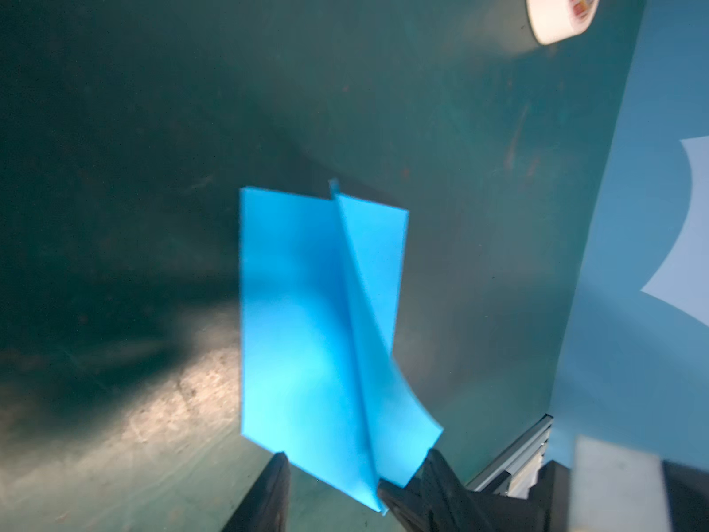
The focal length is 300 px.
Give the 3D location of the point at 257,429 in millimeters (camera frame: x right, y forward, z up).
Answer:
(-46, 139, -73)

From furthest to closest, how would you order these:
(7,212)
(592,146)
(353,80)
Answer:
(592,146) > (353,80) > (7,212)

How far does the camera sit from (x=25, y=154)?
0.265 feet

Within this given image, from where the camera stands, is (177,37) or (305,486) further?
(305,486)

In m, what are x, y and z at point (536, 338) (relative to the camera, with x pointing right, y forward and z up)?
(0.251, 0.402, -0.094)

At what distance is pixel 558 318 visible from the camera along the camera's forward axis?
0.454 meters

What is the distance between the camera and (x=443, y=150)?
0.193m

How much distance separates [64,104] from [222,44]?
0.050 m

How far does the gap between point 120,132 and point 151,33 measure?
2.9 centimetres

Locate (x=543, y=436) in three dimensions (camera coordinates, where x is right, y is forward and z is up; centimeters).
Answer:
(33.5, 51.0, -28.4)

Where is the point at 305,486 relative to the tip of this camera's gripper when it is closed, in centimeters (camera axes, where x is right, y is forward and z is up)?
(-2.9, 7.7, -6.5)

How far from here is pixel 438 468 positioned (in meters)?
0.078

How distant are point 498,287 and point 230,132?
263mm

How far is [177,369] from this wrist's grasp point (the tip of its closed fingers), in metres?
0.074

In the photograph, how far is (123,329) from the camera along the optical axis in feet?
0.329

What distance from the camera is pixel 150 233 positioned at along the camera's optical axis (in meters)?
0.101

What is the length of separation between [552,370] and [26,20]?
0.633 meters

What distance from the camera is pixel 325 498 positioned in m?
0.181

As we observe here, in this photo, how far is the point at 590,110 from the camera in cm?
36.7

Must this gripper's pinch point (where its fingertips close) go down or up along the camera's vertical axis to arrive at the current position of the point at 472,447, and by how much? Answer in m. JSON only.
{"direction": "down", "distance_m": 0.136}

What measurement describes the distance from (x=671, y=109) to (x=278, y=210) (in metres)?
0.576

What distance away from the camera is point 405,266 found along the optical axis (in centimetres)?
18.9

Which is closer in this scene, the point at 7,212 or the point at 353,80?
the point at 7,212

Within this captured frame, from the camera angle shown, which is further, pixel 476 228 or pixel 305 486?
pixel 476 228

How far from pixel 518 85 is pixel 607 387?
475mm

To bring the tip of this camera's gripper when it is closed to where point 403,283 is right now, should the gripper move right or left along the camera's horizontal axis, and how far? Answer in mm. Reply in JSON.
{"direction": "right", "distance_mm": 31}

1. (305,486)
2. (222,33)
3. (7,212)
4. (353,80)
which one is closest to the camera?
(7,212)
